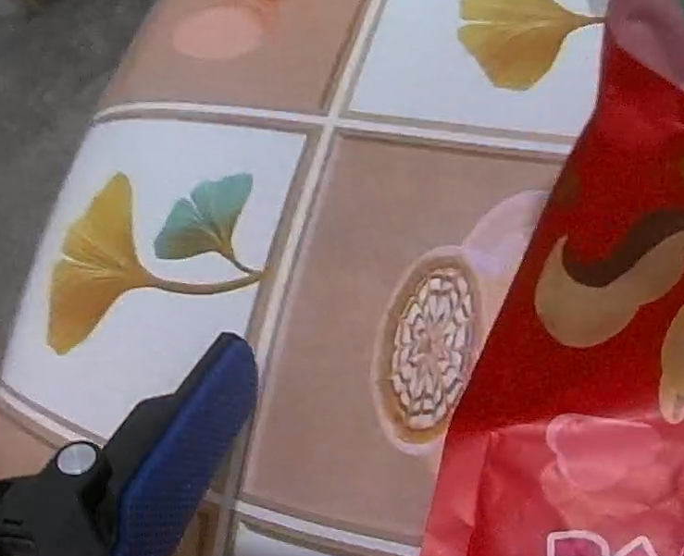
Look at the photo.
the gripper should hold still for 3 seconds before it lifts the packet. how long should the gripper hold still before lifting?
it should hold still for 3 seconds.
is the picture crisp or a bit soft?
a bit soft and grainy
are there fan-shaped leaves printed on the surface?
yes, there are
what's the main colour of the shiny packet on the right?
red
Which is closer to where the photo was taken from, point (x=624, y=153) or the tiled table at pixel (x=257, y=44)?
Point (x=624, y=153).
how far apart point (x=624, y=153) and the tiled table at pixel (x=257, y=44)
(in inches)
4.7 inches.
